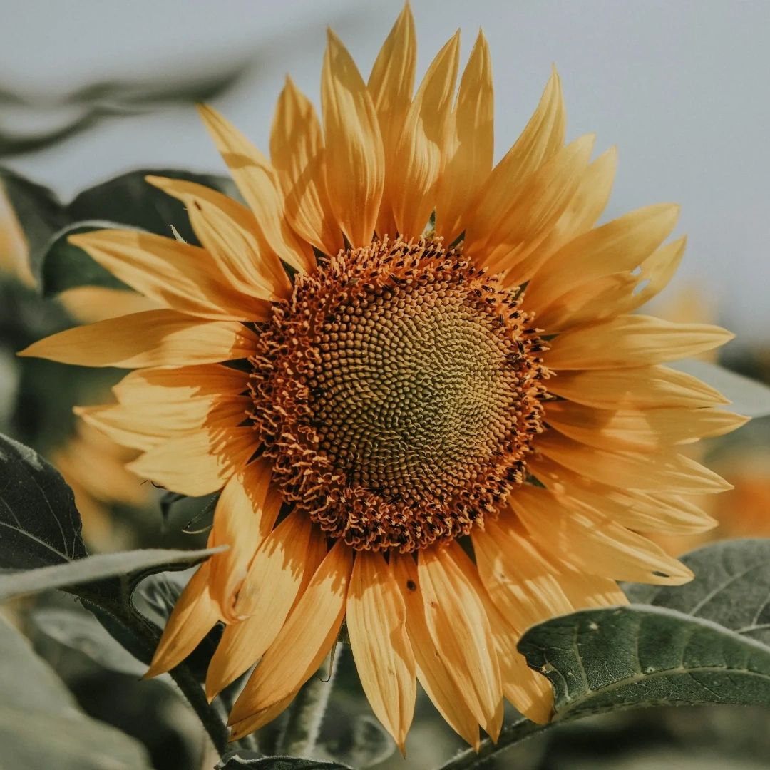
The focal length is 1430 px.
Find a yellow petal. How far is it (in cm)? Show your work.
Position in the image: (147, 343)
Edge pixels: (18, 354), (254, 338)
Span in the image = sqrt((254 - 18)^2 + (354 - 338)^2) = 237 px
True span: about 6.1 cm
Distance from the camera = focal length * true span / span in the image = 1430 * 6.1 / 237 = 36.8 cm
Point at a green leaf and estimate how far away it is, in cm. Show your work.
Position in the image: (117, 213)
Edge pixels: (34, 273), (224, 176)
Span in the image = sqrt((224 - 34)^2 + (273 - 176)^2) = 213 px
True span: about 6.7 cm
Distance from the camera = focal length * true span / span in the image = 1430 * 6.7 / 213 = 45.0 cm
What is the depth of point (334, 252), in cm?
41.2
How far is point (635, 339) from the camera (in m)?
0.408
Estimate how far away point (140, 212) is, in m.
0.452
